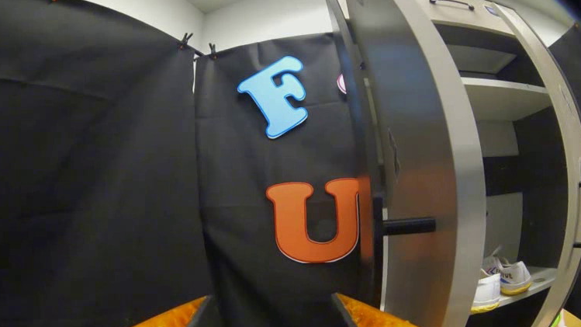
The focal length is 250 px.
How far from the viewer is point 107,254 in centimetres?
54.2

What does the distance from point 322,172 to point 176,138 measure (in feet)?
1.91

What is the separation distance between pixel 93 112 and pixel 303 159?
2.522 feet

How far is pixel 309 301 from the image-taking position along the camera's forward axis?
32.16 inches

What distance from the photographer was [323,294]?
2.670 ft

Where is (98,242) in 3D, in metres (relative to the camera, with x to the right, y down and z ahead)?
(-0.564, 0.243, 0.530)

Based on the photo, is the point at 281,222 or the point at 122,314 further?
the point at 281,222

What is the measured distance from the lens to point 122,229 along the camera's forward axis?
24.18 inches

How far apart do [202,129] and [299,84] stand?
45.8 centimetres

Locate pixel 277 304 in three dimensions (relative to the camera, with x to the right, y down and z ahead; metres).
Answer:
(-0.048, 0.626, 0.834)

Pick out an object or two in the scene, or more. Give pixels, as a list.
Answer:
- low shelf [544,280]

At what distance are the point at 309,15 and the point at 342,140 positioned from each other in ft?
3.28

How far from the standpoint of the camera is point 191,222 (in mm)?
869

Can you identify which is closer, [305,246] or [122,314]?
[122,314]

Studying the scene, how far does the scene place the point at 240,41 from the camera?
1.32 meters

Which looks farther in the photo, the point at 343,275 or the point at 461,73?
the point at 343,275

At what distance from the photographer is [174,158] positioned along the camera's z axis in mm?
862

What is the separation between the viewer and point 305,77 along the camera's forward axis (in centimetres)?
98.8
